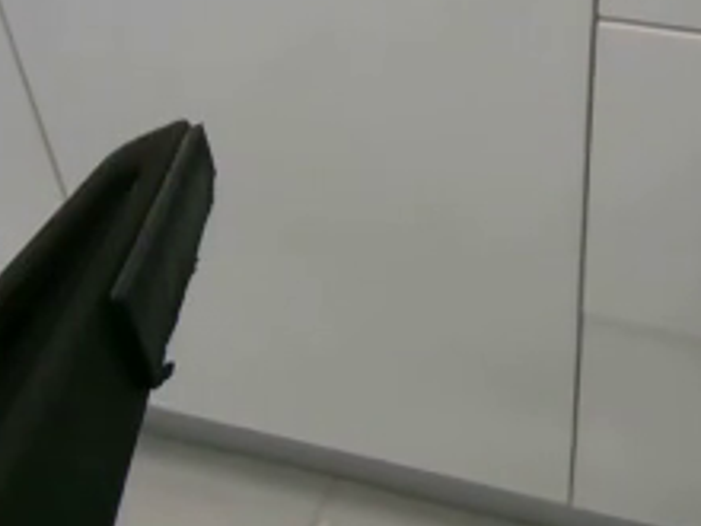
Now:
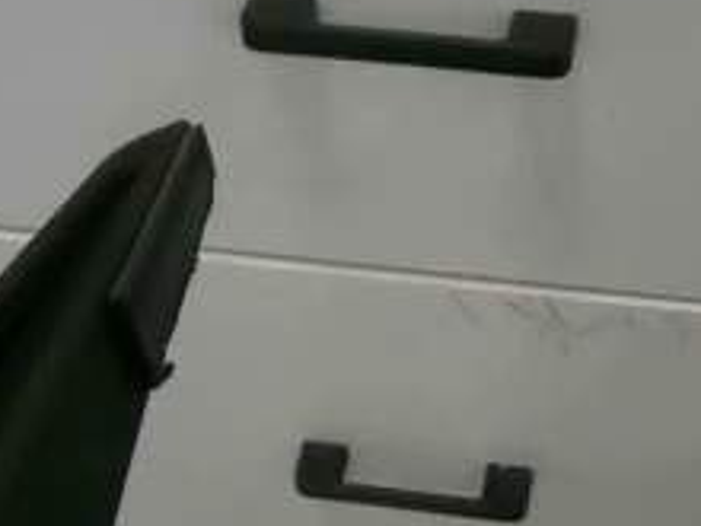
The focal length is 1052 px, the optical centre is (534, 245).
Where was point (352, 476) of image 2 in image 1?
out of view
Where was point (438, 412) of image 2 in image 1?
out of view
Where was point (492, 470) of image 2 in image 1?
out of view
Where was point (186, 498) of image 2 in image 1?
out of view
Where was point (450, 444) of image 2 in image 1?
out of view
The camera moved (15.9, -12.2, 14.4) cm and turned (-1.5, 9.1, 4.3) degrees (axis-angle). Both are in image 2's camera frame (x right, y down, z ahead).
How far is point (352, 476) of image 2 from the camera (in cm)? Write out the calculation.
Match in image 1: out of view, so can't triangulate
Depth ≈ 45.1 cm
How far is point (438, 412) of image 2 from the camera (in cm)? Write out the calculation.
Match in image 1: out of view, so can't triangulate
Depth ≈ 42.3 cm
